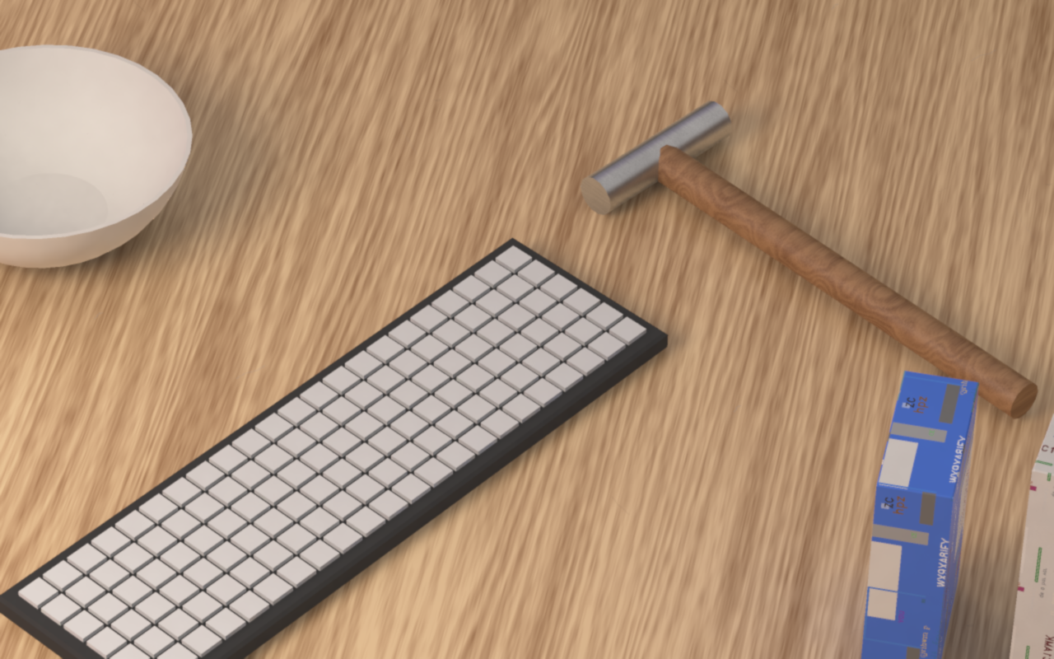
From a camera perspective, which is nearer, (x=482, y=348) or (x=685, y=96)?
(x=482, y=348)

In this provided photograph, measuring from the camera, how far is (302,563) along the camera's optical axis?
105.74 inches

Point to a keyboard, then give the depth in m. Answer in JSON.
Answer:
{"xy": [338, 469], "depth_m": 2.744}

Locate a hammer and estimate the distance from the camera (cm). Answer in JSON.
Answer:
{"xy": [797, 250], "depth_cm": 288.4}

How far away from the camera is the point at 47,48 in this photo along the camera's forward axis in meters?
2.956

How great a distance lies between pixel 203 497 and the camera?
2.725 metres

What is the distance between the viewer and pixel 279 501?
2.726m

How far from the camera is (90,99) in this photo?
296.4 cm

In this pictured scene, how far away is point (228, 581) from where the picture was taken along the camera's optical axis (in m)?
2.674

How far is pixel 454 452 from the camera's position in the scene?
2755 millimetres

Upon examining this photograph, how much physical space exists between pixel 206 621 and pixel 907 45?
698mm

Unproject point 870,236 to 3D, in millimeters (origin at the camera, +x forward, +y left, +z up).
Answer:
(2930, -216, 59)

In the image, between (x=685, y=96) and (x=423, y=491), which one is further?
(x=685, y=96)

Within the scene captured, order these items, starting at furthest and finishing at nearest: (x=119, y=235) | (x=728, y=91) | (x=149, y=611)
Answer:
(x=728, y=91) > (x=119, y=235) > (x=149, y=611)

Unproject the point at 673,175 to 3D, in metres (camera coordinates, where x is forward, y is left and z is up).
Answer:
(2.940, -0.092, 0.097)

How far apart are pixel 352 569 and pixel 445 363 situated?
0.576 ft

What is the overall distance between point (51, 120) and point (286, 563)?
420 mm

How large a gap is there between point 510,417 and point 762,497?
6.21 inches

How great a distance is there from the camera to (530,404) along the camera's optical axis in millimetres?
2787
